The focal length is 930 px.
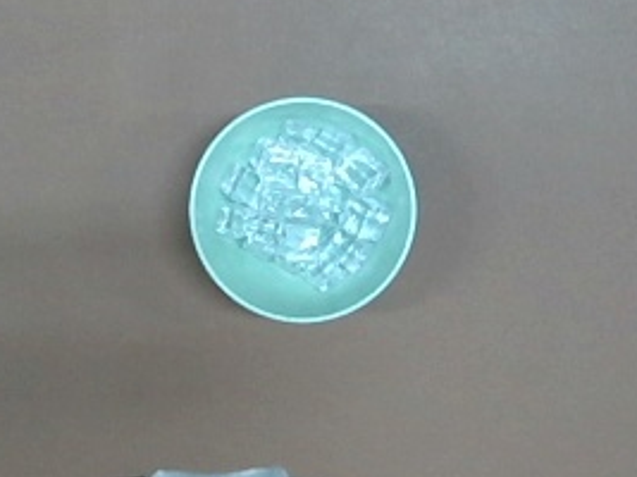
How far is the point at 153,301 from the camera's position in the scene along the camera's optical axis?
1.985 feet

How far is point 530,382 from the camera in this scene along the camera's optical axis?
2.028 ft

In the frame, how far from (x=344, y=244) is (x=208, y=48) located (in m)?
0.151

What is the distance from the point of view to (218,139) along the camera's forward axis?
53.6 centimetres

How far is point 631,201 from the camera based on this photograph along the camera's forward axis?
0.601 metres

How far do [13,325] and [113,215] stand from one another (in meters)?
0.100

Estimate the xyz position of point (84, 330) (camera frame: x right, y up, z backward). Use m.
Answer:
(-0.155, -0.060, -0.607)

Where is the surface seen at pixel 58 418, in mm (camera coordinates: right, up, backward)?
(-174, -120, -616)

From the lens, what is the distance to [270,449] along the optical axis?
62.2cm

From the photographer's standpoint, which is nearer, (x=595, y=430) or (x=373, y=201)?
(x=373, y=201)

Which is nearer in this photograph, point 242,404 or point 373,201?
point 373,201

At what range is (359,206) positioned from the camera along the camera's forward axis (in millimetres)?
572

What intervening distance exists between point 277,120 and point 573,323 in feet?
0.770

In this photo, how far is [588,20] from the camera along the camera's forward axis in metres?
0.583

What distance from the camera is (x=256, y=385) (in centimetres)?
61.5

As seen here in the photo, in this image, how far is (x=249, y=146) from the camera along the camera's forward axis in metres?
0.567

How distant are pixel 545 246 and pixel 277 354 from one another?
18.7cm

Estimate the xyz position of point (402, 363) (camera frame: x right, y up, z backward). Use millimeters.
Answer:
(54, -82, -614)

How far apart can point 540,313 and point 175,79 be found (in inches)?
11.05

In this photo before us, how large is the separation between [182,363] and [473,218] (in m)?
0.213

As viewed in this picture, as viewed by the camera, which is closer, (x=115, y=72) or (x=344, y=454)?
(x=115, y=72)
